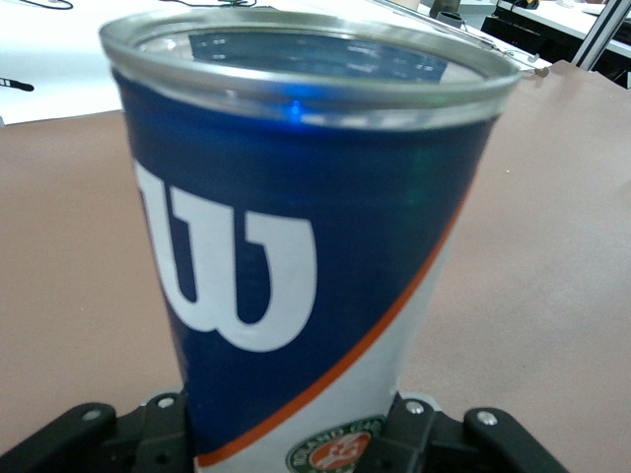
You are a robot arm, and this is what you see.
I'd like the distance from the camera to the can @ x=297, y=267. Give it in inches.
2.7in.
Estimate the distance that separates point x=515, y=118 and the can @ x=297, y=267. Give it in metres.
0.702m.
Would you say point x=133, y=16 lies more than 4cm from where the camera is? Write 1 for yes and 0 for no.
1
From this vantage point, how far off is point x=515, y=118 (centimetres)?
64.6cm.
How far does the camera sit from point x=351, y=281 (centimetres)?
7.3cm.
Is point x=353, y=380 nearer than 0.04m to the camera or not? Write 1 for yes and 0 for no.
0
